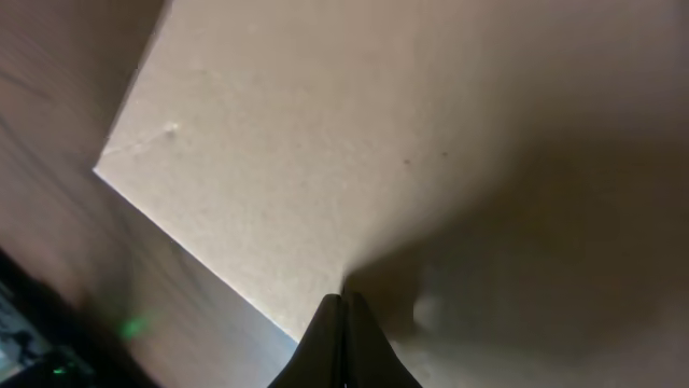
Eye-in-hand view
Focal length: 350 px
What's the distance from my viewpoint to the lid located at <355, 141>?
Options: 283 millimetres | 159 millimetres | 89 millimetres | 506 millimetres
89 millimetres

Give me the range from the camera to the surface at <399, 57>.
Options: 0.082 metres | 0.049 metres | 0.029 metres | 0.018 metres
0.082 metres

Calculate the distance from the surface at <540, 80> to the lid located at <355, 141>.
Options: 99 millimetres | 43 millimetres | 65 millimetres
43 millimetres

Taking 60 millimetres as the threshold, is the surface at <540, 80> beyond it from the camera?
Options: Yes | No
Yes

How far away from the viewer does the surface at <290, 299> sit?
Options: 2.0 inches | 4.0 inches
4.0 inches

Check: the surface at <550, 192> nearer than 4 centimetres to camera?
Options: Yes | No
No

